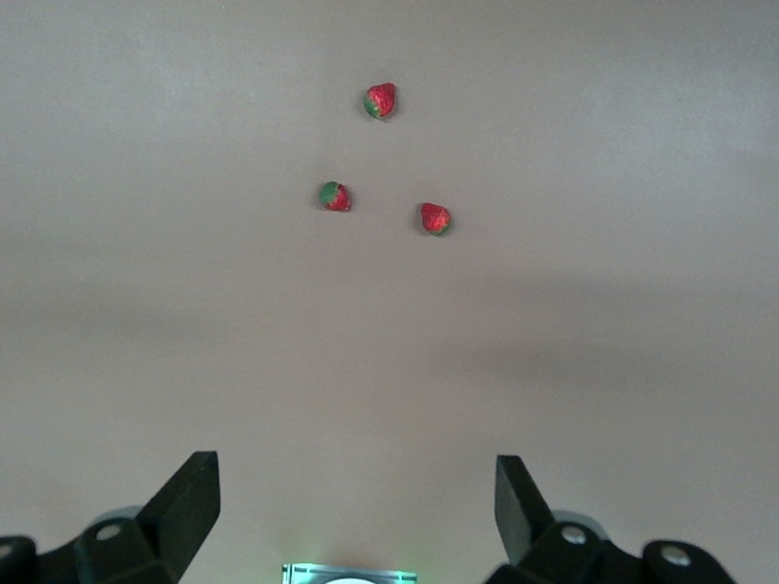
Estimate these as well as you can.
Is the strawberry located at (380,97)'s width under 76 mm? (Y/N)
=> Y
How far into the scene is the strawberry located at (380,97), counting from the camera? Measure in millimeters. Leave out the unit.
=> 483
